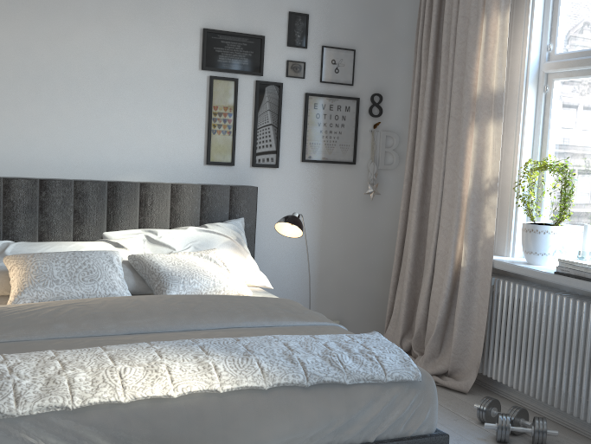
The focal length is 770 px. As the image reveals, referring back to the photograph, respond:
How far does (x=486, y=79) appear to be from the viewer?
399 centimetres

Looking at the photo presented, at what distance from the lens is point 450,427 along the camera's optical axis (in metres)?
3.59

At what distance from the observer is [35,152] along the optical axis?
13.4 ft

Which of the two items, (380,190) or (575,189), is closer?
(575,189)

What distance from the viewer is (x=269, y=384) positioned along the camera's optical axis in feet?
7.69

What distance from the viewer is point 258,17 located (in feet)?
14.7

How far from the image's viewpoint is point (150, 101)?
4.29 metres

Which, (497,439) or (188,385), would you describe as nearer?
(188,385)

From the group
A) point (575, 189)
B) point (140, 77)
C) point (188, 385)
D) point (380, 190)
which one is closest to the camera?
point (188, 385)

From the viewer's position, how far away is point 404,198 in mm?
4623

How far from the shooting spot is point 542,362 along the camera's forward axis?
370 centimetres

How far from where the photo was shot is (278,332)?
2.99 metres

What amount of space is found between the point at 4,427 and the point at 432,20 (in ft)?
10.8

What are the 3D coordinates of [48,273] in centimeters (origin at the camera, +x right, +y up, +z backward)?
(-107, -22, -337)

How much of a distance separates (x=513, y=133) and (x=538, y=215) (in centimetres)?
48

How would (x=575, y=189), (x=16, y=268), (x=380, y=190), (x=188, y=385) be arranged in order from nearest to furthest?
(x=188, y=385)
(x=16, y=268)
(x=575, y=189)
(x=380, y=190)

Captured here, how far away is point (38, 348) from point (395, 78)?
9.90 feet

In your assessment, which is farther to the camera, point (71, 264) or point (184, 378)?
point (71, 264)

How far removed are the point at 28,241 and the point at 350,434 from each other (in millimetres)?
2220

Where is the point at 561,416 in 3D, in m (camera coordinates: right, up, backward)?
(1.31, -0.96, -3.71)

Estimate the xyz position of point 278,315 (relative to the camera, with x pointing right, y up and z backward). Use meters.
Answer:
(-0.07, -0.39, -3.19)

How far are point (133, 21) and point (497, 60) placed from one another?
1948 mm

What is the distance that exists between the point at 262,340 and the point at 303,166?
2199 millimetres
